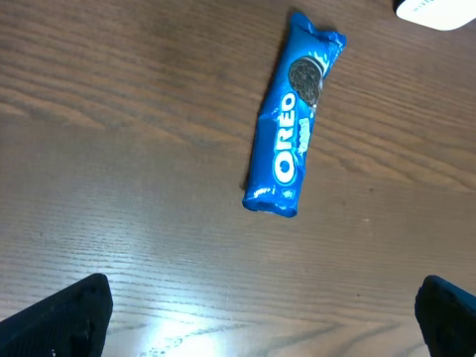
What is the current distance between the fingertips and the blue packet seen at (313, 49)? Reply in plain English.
Distance from the claw tips to the blue packet seen at (313, 49) is estimated at 10.7 inches.

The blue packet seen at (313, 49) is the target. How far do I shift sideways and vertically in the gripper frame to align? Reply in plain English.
The in-plane displacement from the gripper axis to the blue packet seen at (313, 49) amounts to 1.9 inches to the right and 1.9 inches up.

